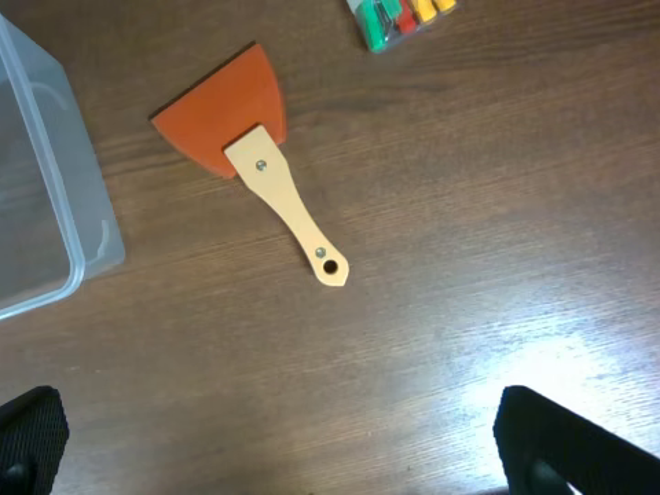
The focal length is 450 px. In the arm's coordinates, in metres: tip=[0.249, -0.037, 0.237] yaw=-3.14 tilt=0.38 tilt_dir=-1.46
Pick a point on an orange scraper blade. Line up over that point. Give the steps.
Orange scraper blade: pixel (233, 102)
Going straight down, the gripper lands at: (288, 275)
Gap right in the image ≈ -0.042 m
Gap up in the image ≈ 0.129 m
Image right, in the arm's axes = (cos(yaw), sin(yaw)) = (cos(-3.14), sin(-3.14)) = (-1.000, -0.002)
Image up, in the arm's axes = (-sin(yaw), cos(yaw)) = (0.002, -1.000)
Move = gap right × image right + gap up × image up = -0.042 × (-1.000, -0.002) + 0.129 × (0.002, -1.000) = (0.042, -0.129) m
Goal = tip + move = (0.249, -0.037) + (0.042, -0.129) = (0.291, -0.166) m
Distance to move = √(0.042² + (-0.129)²) = 0.136 m
Already lined up (within 0.02 m)? 0.136 ≥ 0.02, so no
